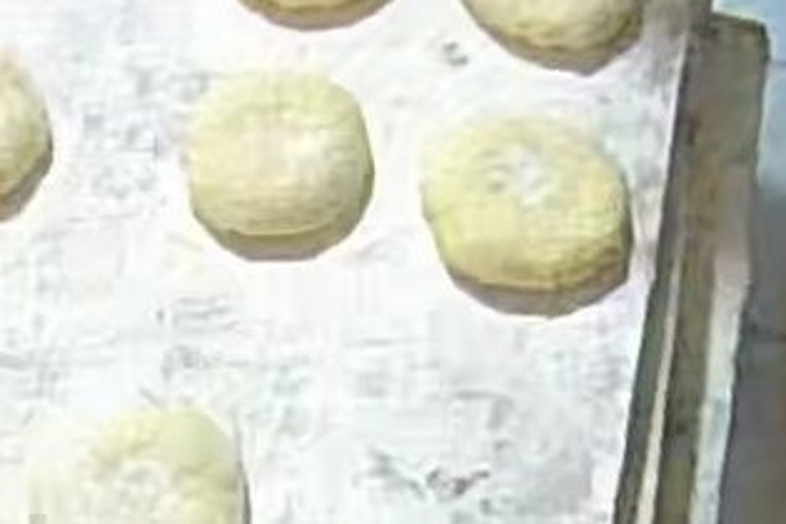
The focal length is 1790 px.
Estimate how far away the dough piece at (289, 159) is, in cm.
65.6
